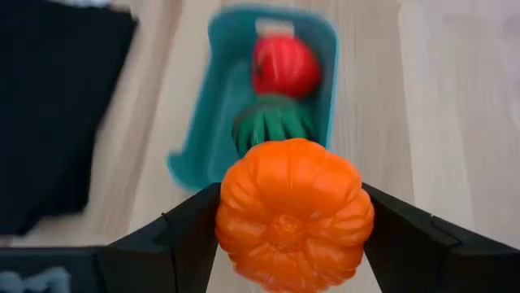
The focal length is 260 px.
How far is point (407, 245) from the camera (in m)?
0.07
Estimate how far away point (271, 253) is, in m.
0.08
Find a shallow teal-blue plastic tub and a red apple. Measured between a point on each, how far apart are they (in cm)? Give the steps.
Shallow teal-blue plastic tub: at (197, 166), depth ~ 21.4 cm
Red apple: at (286, 66), depth ~ 20.1 cm
Difference in the image plane ~ 10.5 cm
Depth difference = 21.4 - 20.1 = 1.3 cm
Straight-line distance = sqrt(difference in the image plane**2 + depth difference**2) = sqrt(10.5**2 + 1.3**2) = 10.6 cm
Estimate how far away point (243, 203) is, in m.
0.08
